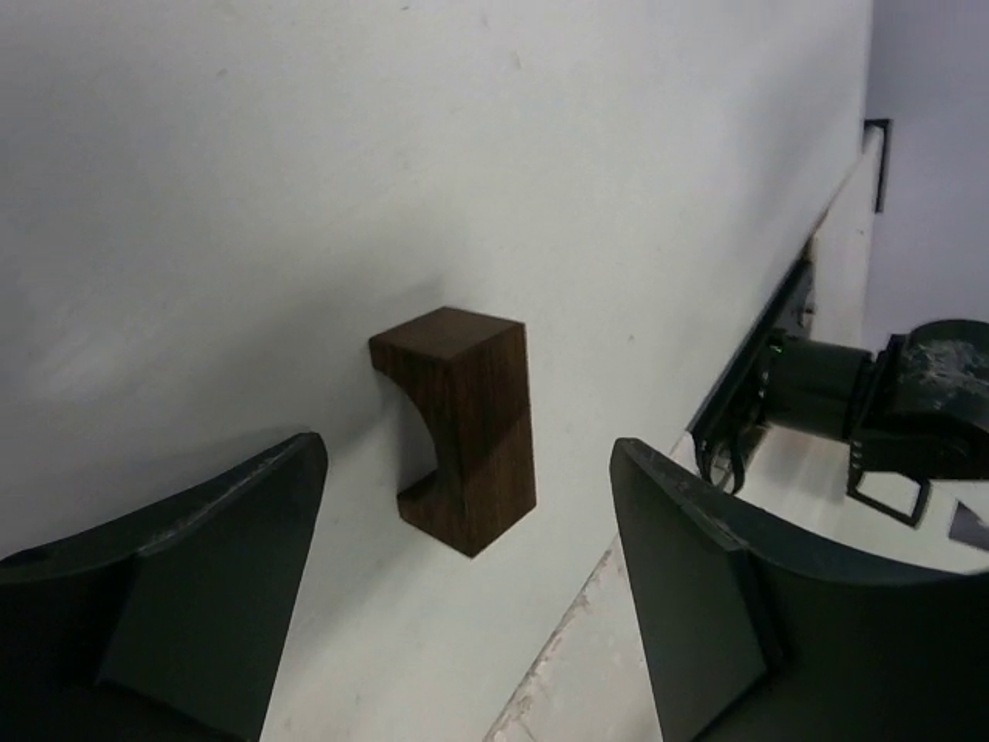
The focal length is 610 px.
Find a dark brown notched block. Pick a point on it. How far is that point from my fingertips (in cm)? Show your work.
Where the fingertips would meet: pixel (466, 449), depth ≈ 14.9 cm
Dark brown notched block: pixel (458, 362), depth ≈ 14.4 cm
Forward = object depth − fingertip depth = 14.4 − 14.9 = -0.5 cm
Right of the fingertips ≈ -0.2 cm
Down from the fingertips ≈ -2.1 cm
Straight-line distance = √(forward² + right² + down²) = √((-0.5)² + (-0.2)² + (-2.1)²) = 2.2 cm
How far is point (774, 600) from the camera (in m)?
0.066
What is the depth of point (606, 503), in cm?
29.2
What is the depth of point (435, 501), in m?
0.167
